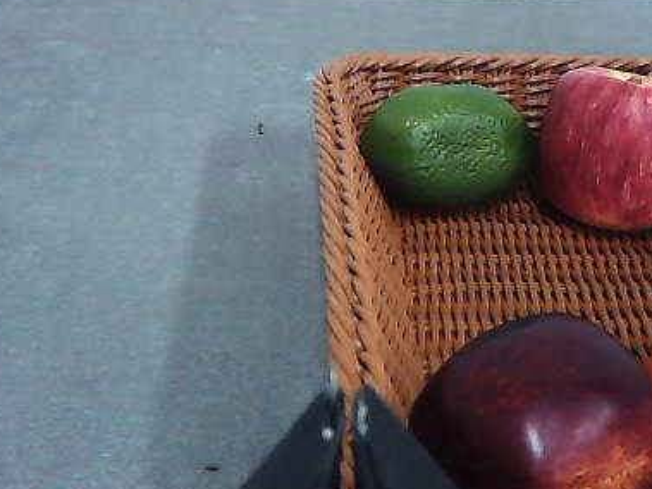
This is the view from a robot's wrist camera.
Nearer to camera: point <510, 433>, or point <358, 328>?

Point <510, 433>

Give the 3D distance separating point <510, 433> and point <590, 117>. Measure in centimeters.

18.3cm

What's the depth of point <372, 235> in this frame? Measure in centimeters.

28.6cm

